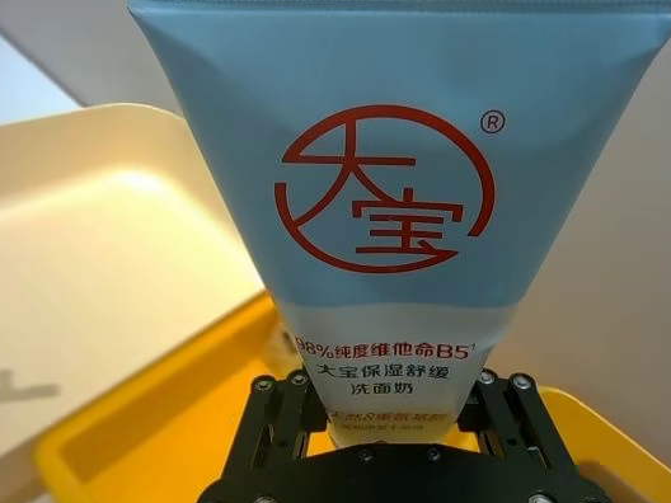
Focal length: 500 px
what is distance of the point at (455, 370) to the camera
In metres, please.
approximately 0.126 metres

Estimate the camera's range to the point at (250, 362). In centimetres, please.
approximately 40.2 centimetres

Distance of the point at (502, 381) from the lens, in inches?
approximately 5.9 inches

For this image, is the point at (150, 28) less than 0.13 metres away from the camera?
yep

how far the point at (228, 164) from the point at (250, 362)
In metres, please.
approximately 0.336 metres

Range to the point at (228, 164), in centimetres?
approximately 8.6 centimetres

